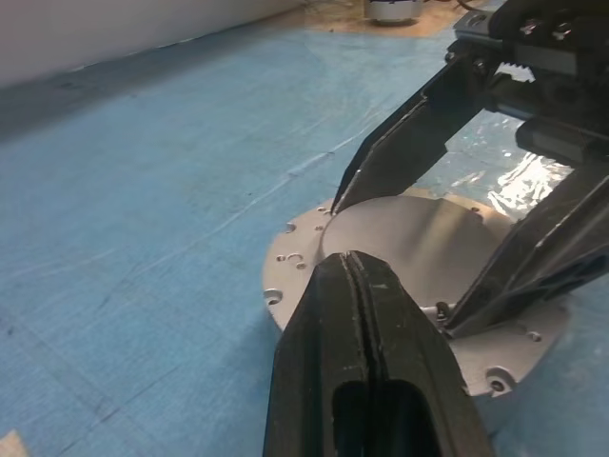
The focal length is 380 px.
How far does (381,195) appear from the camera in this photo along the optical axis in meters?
0.138

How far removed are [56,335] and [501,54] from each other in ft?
0.640

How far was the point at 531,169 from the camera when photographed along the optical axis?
0.224 m

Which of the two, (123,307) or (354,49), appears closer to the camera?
(123,307)

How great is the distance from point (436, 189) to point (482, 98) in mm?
86

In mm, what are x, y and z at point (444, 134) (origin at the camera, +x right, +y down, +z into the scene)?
(51, -36, 138)

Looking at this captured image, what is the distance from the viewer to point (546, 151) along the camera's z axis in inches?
4.83

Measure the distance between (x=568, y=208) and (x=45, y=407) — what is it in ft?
0.553

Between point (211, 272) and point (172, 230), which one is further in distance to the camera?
point (172, 230)

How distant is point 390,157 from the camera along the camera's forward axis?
0.131 meters

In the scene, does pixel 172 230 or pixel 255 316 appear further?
pixel 172 230

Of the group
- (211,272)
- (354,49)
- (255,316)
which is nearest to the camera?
(255,316)

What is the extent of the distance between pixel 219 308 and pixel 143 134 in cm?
21.2

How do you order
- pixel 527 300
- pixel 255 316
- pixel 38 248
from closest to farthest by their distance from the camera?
pixel 527 300 < pixel 255 316 < pixel 38 248

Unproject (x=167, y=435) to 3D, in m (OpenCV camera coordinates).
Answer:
(-0.044, 0.064, 0.117)

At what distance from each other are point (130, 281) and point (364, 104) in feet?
0.799

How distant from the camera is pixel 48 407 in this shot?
12.6 centimetres

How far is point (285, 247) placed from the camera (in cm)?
13.7

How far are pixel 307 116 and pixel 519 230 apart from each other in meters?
0.250

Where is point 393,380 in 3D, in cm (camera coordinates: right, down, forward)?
(1.3, 2.3, 5.8)

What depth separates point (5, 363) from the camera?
141 mm

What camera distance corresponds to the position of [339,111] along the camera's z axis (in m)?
0.317

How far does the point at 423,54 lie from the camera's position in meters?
0.432
